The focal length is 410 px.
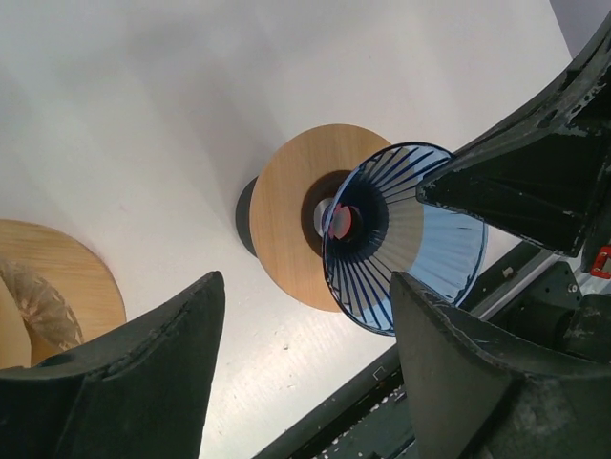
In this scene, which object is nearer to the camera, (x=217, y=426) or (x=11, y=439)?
(x=11, y=439)

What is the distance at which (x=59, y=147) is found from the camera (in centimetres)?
33.4

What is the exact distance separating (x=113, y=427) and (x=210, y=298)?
6.2 cm

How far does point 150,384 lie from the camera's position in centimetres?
8.0

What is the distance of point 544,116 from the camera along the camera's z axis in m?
0.16

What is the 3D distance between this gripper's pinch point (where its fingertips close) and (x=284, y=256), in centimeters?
10.1

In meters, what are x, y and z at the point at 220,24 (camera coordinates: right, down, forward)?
(-0.079, -0.189, 0.378)

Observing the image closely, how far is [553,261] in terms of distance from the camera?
51.0 centimetres

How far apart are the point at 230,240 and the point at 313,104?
158 mm

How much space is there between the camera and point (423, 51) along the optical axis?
1.492 ft

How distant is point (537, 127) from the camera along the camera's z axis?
0.527 ft

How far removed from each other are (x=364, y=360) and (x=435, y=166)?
0.28m

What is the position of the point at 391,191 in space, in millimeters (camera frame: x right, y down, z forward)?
(48, -21, 229)

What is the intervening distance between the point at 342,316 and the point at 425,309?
326mm

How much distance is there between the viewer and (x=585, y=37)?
1.779 feet

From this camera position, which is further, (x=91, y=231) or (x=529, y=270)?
(x=529, y=270)

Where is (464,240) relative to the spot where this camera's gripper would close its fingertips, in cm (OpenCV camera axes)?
(8.5, -1.2, 7.0)

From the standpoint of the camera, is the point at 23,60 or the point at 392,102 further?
the point at 392,102

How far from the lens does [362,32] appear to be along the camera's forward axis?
42.9 centimetres

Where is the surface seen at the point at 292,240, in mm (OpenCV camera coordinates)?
(-8, 7, 251)

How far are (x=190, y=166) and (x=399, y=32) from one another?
0.27m

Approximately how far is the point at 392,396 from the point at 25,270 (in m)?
0.38

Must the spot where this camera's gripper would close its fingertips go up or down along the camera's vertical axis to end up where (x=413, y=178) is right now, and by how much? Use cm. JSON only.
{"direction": "up", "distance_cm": 4.5}

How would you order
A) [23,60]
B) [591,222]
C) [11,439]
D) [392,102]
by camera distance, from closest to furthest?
[11,439] → [591,222] → [23,60] → [392,102]

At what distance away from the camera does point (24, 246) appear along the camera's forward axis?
0.20 m

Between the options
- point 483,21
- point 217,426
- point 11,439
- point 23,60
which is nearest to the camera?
point 11,439

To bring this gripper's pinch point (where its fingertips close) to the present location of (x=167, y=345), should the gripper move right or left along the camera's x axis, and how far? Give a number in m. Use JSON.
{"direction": "left", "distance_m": 0.030}
